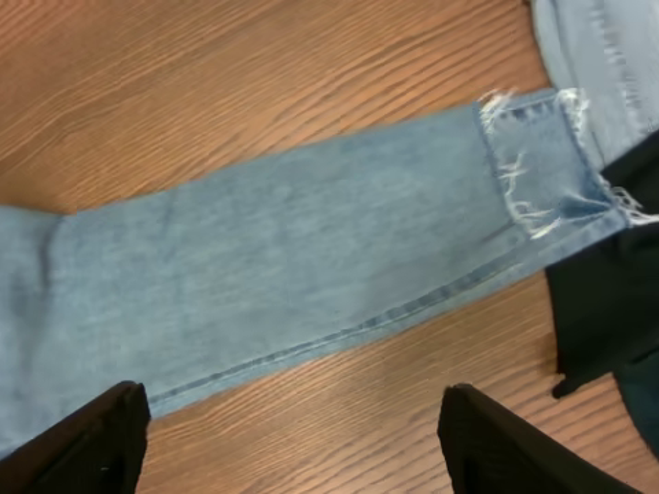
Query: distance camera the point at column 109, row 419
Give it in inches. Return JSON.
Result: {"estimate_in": 2.9}
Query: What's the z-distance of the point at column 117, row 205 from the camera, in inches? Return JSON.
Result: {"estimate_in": 15.8}
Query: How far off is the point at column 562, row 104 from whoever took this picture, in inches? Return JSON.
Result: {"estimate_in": 14.6}
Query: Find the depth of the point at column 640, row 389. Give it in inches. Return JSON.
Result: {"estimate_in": 14.0}
